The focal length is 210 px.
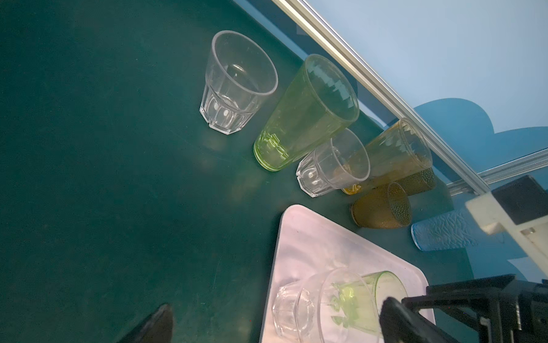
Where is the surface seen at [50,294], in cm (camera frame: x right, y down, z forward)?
(-17.0, 8.8, 15.4)

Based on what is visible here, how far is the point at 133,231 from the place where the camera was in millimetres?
196

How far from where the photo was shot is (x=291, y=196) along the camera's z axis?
31.8 cm

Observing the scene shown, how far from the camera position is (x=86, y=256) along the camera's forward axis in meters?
0.17

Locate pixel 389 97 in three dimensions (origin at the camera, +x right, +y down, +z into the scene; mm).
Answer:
(278, -163, 498)

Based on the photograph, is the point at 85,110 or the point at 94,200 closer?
the point at 94,200

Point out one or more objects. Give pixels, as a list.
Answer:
- short brown dotted glass (380,211)

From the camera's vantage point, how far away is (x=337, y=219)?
35.5cm

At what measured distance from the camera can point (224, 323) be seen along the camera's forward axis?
0.674 feet

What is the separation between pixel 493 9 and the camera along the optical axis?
15.25 inches

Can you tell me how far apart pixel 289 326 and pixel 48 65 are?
363mm

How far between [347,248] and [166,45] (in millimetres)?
399

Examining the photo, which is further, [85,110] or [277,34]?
[277,34]

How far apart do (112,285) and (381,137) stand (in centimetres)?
36.8

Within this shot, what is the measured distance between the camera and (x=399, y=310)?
0.07 m

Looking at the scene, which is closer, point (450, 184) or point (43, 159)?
point (43, 159)

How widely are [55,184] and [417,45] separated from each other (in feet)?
2.04

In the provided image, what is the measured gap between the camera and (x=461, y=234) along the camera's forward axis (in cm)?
39.8
